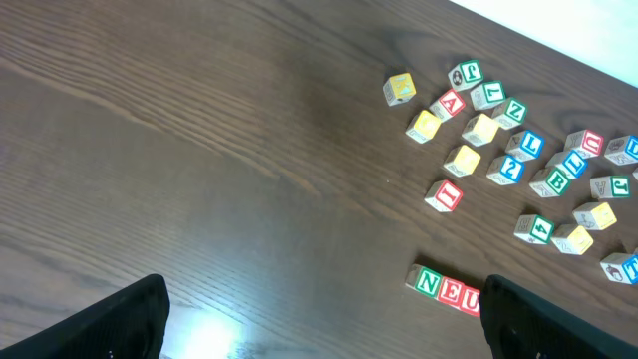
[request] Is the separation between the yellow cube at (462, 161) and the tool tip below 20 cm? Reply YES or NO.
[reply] NO
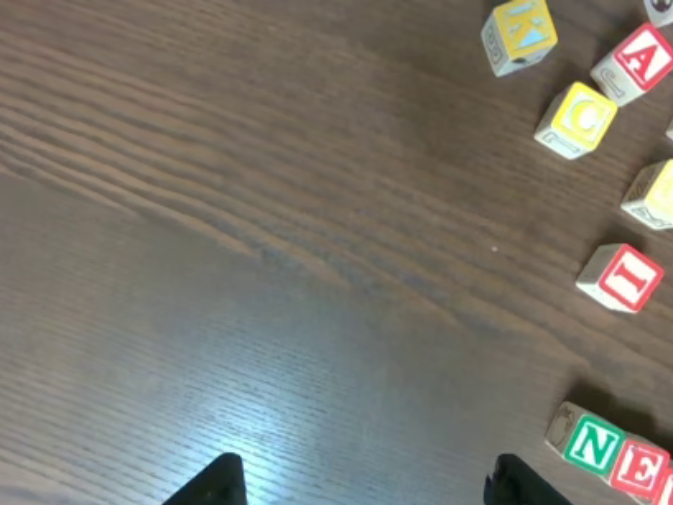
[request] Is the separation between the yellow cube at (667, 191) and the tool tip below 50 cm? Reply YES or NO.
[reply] YES
